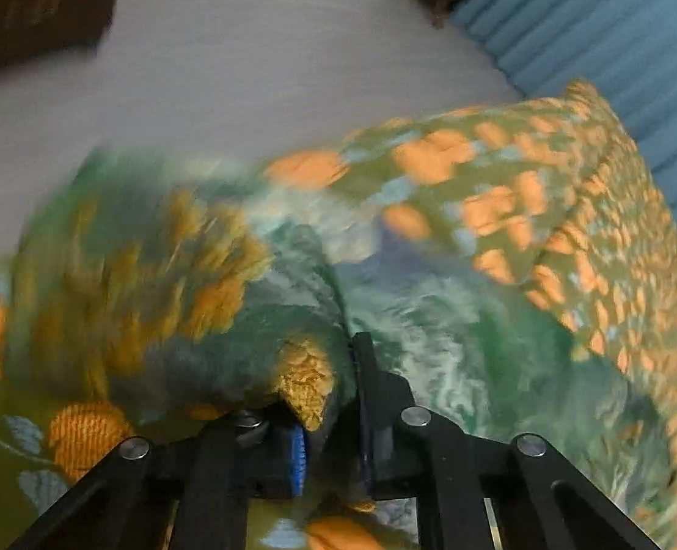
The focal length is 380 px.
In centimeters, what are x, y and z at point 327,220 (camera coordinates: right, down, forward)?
(-0.5, -2.6, 17.9)

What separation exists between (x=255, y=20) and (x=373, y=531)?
4.529ft

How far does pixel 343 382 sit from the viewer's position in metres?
0.100

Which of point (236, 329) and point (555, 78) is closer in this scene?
point (236, 329)

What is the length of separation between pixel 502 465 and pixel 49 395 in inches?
5.37

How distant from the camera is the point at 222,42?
3.105ft

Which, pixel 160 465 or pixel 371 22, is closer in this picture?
pixel 160 465

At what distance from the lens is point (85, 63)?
2.280ft

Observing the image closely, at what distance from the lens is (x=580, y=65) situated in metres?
1.540

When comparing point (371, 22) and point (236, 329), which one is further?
point (371, 22)

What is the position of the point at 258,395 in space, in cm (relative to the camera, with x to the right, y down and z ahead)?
(-2.0, 3.0, 9.1)

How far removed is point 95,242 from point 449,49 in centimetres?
217.4

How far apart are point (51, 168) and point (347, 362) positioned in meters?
0.800

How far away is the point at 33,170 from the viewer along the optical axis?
22.43 inches

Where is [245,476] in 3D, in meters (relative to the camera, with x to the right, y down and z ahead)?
(-0.019, 0.042, 0.068)

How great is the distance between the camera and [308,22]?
120.2cm

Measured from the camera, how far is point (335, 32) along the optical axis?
1260mm

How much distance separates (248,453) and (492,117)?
1.329 feet

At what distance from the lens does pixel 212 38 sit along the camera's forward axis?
3.074 feet

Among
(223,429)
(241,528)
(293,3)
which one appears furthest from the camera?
(293,3)

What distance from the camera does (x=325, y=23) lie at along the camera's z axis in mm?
1255

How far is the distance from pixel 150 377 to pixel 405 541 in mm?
133

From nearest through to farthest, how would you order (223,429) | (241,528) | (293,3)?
(241,528)
(223,429)
(293,3)
